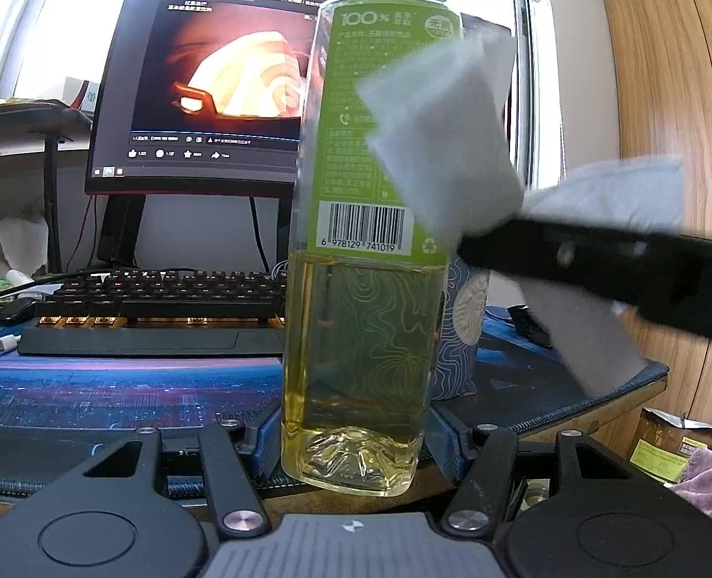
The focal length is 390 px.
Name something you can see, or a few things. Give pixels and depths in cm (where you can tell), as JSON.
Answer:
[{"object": "clear plastic bottle", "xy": [362, 299]}, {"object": "keyboard", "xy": [156, 304], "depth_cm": 24.4}, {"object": "wooden wardrobe", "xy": [697, 98]}, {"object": "white paper towel", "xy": [445, 139]}, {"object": "blue desk mat", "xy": [105, 381], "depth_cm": 17.3}]

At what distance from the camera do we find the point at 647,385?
25.5cm

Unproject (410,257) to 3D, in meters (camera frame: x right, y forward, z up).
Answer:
(0.015, 0.107, 0.009)

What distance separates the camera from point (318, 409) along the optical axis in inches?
4.31

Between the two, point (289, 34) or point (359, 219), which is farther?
point (289, 34)

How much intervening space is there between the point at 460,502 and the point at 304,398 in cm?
5.9

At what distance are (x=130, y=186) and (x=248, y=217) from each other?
0.212 metres

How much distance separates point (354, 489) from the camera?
110mm

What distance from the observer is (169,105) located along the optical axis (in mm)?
392

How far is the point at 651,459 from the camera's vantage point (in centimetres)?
80.5

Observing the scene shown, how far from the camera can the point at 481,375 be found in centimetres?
24.8

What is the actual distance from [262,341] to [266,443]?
154 millimetres

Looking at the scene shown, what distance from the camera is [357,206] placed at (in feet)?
0.330

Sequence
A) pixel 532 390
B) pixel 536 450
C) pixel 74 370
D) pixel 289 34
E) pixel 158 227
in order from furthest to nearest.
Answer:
pixel 158 227 → pixel 289 34 → pixel 532 390 → pixel 74 370 → pixel 536 450

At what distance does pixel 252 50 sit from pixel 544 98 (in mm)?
909

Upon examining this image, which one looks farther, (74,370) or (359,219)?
(74,370)

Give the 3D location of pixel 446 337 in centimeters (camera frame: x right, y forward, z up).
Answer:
(4.7, 19.6, -2.5)

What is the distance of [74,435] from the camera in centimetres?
12.1
